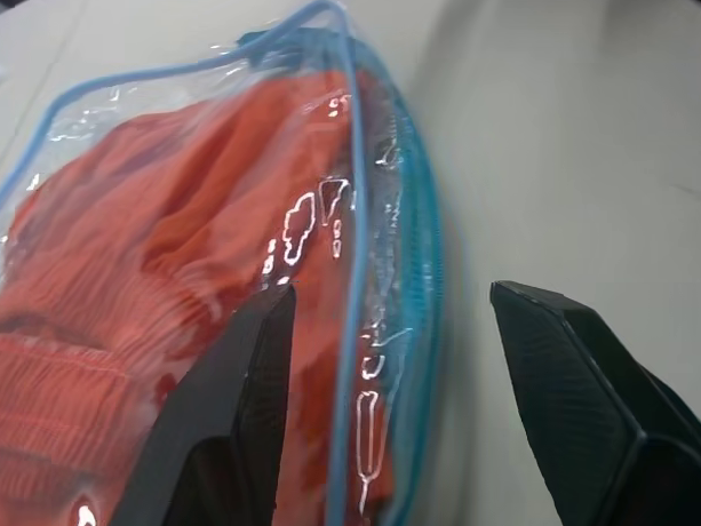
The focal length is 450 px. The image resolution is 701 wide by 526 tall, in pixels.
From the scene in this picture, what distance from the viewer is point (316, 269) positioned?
14.1cm

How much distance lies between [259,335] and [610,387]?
5.2 cm

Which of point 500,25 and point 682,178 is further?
point 500,25

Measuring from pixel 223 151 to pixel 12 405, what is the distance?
0.360 ft

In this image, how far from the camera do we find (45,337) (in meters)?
0.14

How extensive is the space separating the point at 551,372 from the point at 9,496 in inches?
5.48

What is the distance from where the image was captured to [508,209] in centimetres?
16.0

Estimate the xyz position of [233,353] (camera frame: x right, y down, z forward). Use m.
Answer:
(-0.018, 0.014, 0.069)

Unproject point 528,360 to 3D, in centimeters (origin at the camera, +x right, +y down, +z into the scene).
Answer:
(3.3, 1.8, 8.4)

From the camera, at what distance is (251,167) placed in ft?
0.56

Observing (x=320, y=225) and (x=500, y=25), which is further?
(x=500, y=25)

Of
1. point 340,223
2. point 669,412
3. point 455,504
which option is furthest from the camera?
point 340,223

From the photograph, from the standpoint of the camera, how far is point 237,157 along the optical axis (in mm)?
176

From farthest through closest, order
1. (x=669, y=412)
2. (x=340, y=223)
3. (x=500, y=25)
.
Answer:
(x=500, y=25) > (x=340, y=223) > (x=669, y=412)

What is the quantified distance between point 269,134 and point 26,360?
11.4cm

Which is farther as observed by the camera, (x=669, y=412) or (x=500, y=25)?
(x=500, y=25)

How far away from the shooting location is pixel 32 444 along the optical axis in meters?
0.12

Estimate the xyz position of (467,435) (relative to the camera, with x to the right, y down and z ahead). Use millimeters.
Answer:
(30, 45, 117)

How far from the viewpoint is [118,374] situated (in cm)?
12.1

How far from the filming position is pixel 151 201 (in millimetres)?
170

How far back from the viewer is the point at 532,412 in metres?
0.08

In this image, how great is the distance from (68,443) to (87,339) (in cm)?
3.1
